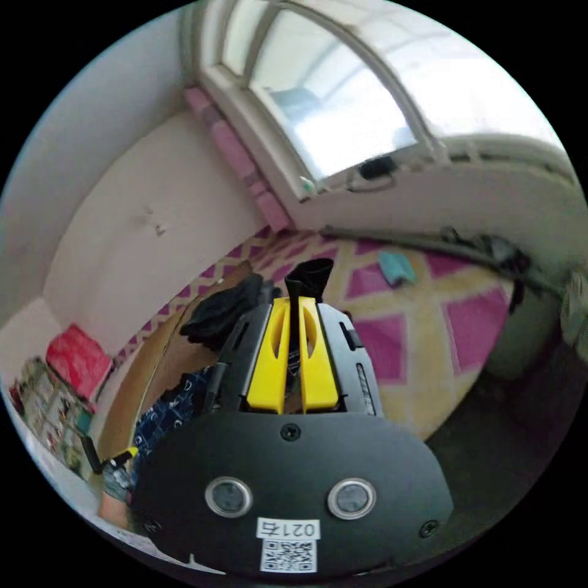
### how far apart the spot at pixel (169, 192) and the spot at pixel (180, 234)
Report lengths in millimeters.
approximately 581 mm

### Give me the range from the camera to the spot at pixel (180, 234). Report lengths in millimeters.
approximately 1852 mm

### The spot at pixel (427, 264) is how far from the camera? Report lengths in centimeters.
approximately 55.6 cm

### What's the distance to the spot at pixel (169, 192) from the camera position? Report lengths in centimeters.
approximately 160.1 cm

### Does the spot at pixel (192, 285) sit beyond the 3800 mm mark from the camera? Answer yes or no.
no

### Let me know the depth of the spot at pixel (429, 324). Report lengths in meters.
approximately 0.393 m

